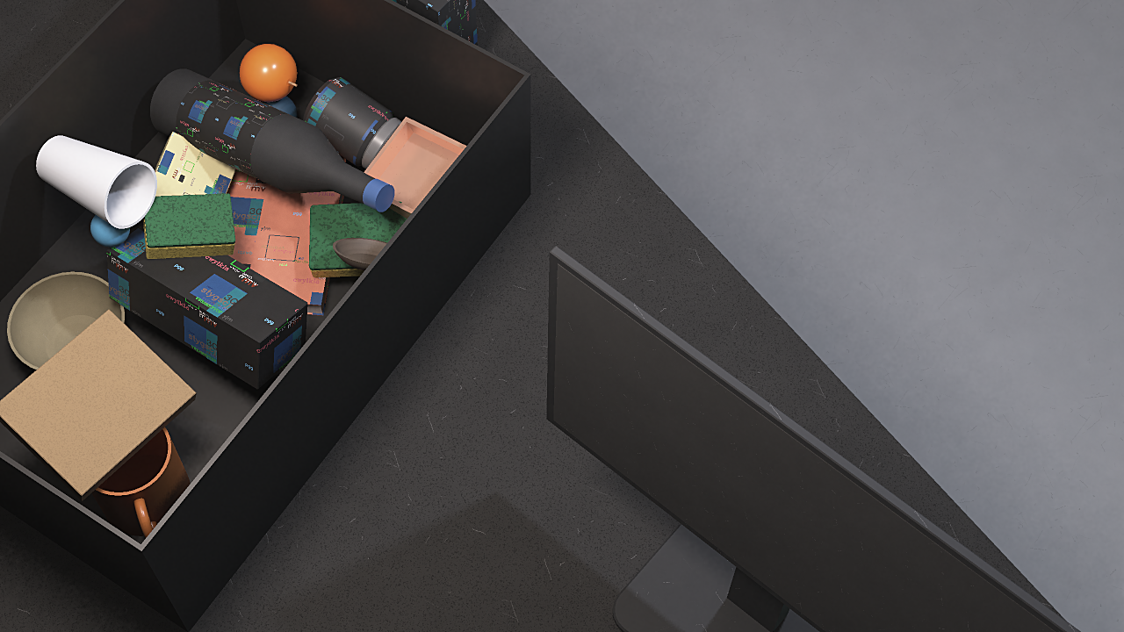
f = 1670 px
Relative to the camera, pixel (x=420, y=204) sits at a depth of 1.58 m.
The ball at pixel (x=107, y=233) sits 1.65 m from the camera.
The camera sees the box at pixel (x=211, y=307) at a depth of 1.64 m.
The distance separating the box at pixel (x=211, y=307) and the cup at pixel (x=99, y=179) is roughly 0.16 m.
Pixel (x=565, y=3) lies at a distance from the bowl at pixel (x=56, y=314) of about 1.59 m.
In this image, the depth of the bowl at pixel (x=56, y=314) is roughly 1.75 m.
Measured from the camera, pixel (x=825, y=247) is 2.88 m away.
